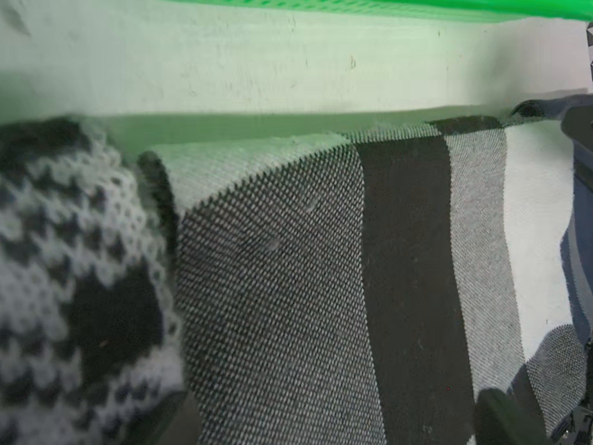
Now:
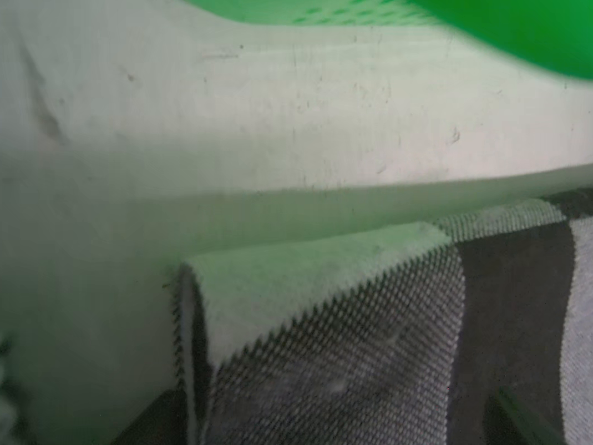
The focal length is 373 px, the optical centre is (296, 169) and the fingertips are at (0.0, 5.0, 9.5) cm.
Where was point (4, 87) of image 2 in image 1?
out of view
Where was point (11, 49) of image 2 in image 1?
out of view
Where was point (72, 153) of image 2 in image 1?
[34, 44]
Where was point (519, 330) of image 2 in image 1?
[413, 218]
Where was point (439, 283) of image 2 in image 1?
[343, 169]
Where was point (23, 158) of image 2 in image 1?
out of view
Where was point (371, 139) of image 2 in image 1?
[280, 81]
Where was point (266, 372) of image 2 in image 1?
[219, 224]
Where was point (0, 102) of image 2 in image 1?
out of view
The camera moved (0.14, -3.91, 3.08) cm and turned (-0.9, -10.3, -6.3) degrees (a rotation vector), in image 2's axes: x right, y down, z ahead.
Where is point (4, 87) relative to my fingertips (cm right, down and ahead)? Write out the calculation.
Same point in image 1: out of view, so can't triangulate
Depth: about 8.1 cm
Right of the camera = (x - centre x) * depth / focal length = (4 - 296) * 8.1 / 373 = -6.3 cm
Down from the camera = (y - centre y) * depth / focal length = (87 - 169) * 8.1 / 373 = -1.8 cm
Offset = (right, down, depth) - fingertips = (-6.3, -1.8, 8.1) - (0.0, 5.0, 9.5) = (-6.3, -6.8, -1.4) cm
Is that point where the fingertips would close? no
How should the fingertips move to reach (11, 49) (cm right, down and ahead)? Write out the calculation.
Same point in image 1: out of view, so can't triangulate
Depth: about 8.1 cm
Right of the camera = (x - centre x) * depth / focal length = (11 - 296) * 8.1 / 373 = -6.2 cm
Down from the camera = (y - centre y) * depth / focal length = (49 - 169) * 8.1 / 373 = -2.6 cm
Offset = (right, down, depth) - fingertips = (-6.2, -2.6, 8.1) - (0.0, 5.0, 9.5) = (-6.2, -7.6, -1.4) cm
Is that point where the fingertips would close? no
